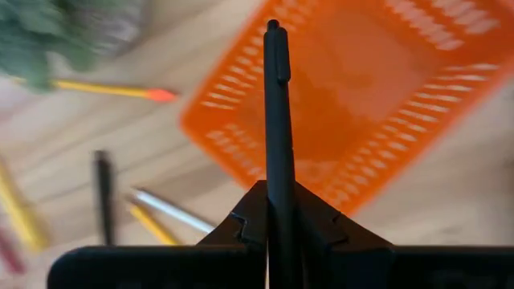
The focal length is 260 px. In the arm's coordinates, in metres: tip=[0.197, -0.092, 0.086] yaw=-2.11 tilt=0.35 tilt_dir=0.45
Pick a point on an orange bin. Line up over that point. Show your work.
Orange bin: pixel (400, 60)
Going straight down, the gripper lands at: (304, 150)
Offset right in the picture ≈ 0.061 m
Offset up in the picture ≈ 0.064 m
Picture right, in the arm's axes = (cos(yaw), sin(yaw)) = (cos(-2.11), sin(-2.11)) = (-0.513, -0.858)
Picture up, in the arm's axes = (-sin(yaw), cos(yaw)) = (0.858, -0.513)
Move = offset right · picture right + offset up · picture up = 0.061 · (-0.513, -0.858) + 0.064 · (0.858, -0.513) = (0.024, -0.085) m
New position = tip + move = (0.197, -0.092) + (0.024, -0.085) = (0.221, -0.177) m
Distance to move = √(0.024² + (-0.085)²) = 0.088 m
Lined up already (within 0.02 m)? 0.088 ≥ 0.02, so no
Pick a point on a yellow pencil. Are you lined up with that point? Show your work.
Yellow pencil: pixel (140, 213)
Going straight down, the gripper lands at: (304, 150)
Offset right in the picture ≈ -0.149 m
Offset up in the picture ≈ -0.067 m
Picture right, in the arm's axes = (cos(yaw), sin(yaw)) = (cos(-2.11), sin(-2.11)) = (-0.513, -0.858)
Picture up, in the arm's axes = (-sin(yaw), cos(yaw)) = (0.858, -0.513)
Move = offset right · picture right + offset up · picture up = -0.149 · (-0.513, -0.858) + (-0.067) · (0.858, -0.513) = (0.019, 0.162) m
New position = tip + move = (0.197, -0.092) + (0.019, 0.162) = (0.216, 0.070) m
Distance to move = √(0.019² + 0.162²) = 0.163 m
Lined up (within 0.02 m)? 0.163 ≥ 0.02, so no
